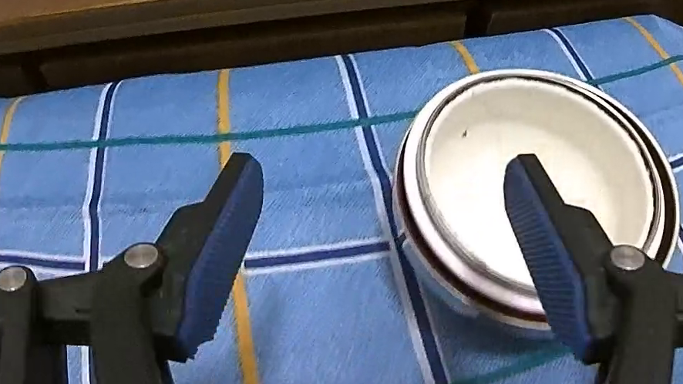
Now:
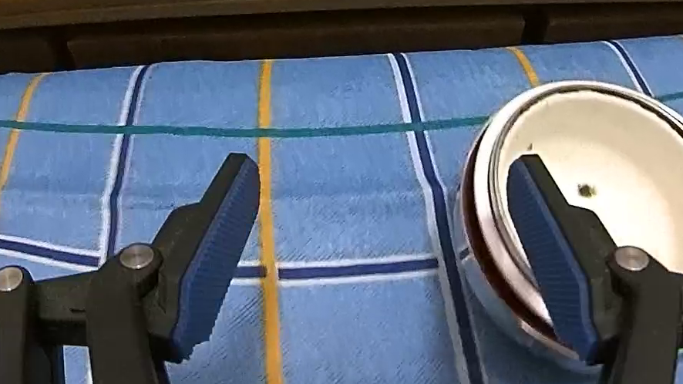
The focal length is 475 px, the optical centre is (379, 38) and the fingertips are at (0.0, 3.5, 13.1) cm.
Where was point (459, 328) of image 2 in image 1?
[413, 305]
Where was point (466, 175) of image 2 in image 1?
[399, 162]
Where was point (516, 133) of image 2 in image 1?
[445, 120]
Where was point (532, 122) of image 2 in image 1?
[465, 109]
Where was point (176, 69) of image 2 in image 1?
[141, 84]
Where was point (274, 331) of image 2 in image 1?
[244, 316]
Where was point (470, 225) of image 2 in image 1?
[403, 207]
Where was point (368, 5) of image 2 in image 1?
[315, 12]
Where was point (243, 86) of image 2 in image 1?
[204, 96]
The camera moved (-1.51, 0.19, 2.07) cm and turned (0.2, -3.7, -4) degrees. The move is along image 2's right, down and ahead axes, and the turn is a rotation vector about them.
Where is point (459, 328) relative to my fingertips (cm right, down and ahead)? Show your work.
In image 1: (413, 305)
Lens distortion: too large to triangulate
Depth ≈ 17.5 cm
Right of the camera ≈ 3.5 cm
Down from the camera ≈ 12.5 cm
From the fingertips = (right, down, depth) − fingertips = (3.5, 12.5, 17.5) − (0.0, 3.5, 13.1) = (3.5, 9.0, 4.4) cm
Would the fingertips close on that exact spot? no
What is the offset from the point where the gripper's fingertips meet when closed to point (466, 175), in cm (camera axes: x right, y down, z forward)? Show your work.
In image 1: (399, 162)
Lens distortion: too large to triangulate
Depth ≈ 16.5 cm
Right of the camera ≈ 3.1 cm
Down from the camera ≈ 5.0 cm
From the fingertips = (right, down, depth) − fingertips = (3.1, 5.0, 16.5) − (0.0, 3.5, 13.1) = (3.1, 1.5, 3.4) cm
Would the fingertips close on that exact spot? no
